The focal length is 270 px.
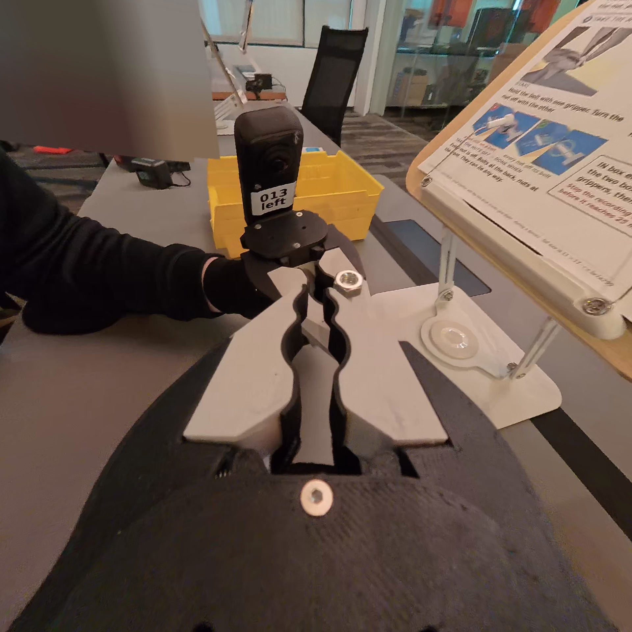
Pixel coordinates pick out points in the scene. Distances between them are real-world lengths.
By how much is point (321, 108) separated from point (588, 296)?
172.2 cm

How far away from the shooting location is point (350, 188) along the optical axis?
556 millimetres

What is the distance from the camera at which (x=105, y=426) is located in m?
0.27

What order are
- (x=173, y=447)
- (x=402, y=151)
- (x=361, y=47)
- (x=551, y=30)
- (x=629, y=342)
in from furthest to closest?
1. (x=402, y=151)
2. (x=361, y=47)
3. (x=551, y=30)
4. (x=629, y=342)
5. (x=173, y=447)

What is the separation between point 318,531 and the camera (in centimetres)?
4.5

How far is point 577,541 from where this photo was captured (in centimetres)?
22.3

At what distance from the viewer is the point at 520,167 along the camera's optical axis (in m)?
0.24

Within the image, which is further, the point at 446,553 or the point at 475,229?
the point at 475,229

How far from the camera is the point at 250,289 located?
0.28 metres

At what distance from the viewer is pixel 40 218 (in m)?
0.30

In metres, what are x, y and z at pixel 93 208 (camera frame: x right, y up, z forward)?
(-0.486, 0.234, 0.579)

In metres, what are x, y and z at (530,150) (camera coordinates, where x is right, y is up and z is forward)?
(0.192, 0.148, 0.237)

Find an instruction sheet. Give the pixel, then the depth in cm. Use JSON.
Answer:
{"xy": [513, 188], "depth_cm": 23.4}

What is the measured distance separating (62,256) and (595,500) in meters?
0.61

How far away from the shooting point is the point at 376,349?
0.09 meters

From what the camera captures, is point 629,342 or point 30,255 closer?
point 629,342

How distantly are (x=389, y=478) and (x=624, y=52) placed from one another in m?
0.38

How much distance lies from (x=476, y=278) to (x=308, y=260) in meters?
0.37
